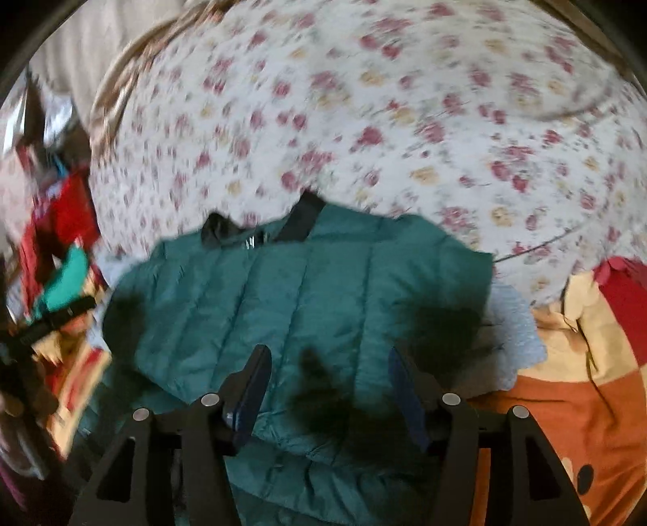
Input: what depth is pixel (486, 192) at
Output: 225 millimeters
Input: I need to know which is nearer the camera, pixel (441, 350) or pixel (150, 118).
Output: pixel (441, 350)
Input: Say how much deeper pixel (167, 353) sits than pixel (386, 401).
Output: 40 millimeters
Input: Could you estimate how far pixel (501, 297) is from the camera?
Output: 204 millimeters
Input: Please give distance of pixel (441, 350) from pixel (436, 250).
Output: 76 millimeters
